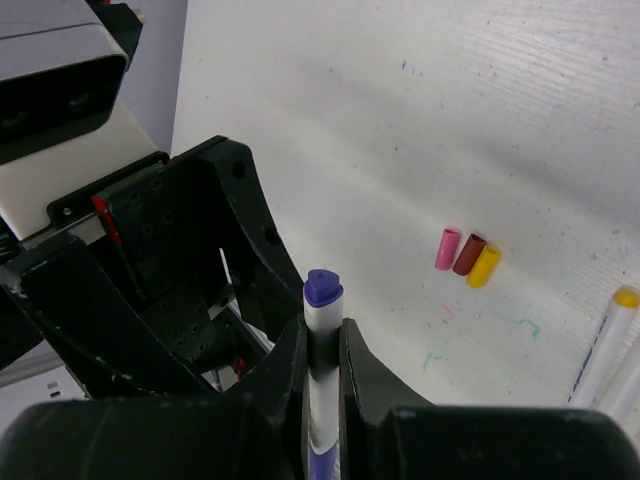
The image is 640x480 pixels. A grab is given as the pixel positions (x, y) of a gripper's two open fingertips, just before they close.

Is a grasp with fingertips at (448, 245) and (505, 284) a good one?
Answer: No

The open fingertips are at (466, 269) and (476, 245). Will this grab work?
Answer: No

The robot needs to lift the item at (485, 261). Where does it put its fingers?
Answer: [[451, 301], [504, 213]]

